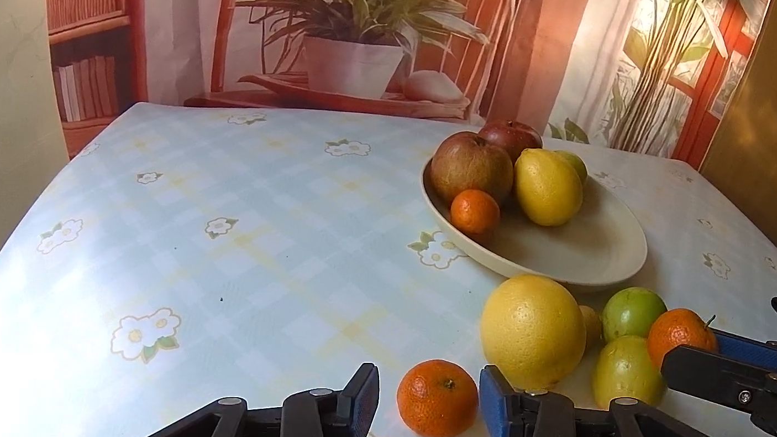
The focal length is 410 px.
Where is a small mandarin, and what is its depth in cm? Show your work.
Position in the image: (474, 212)
Opposite edges: (454, 198), (495, 228)
Span in pixels = √((495 − 454)² + (228 − 198)²) = 51 px
True span ≈ 3.4 cm
Depth = focal length × true span ÷ span in pixels = 410 × 3.4 ÷ 51 = 27.3 cm
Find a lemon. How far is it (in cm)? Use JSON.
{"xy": [547, 187], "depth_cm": 29.6}
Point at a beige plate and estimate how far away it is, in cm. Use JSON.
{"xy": [572, 256], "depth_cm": 31.2}
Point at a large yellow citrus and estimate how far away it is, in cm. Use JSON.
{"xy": [531, 331], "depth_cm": 19.0}
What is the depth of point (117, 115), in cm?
48.0
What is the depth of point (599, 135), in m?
0.660
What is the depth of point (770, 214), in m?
0.660
